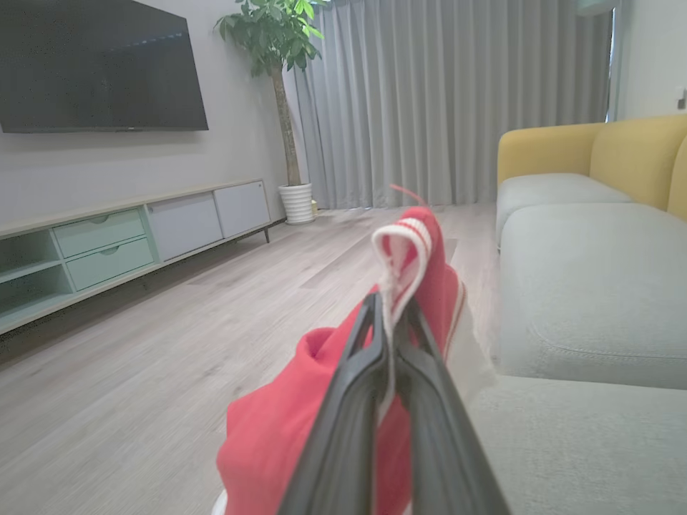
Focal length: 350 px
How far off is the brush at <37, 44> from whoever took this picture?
Not found

Point to a wooden floor, then give the depth in cm.
<109, 372>, 130 cm

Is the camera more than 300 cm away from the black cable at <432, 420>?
No black cable in view

Where along the depth axis is the wall television at <84, 64>, counting from the camera?
~191 cm

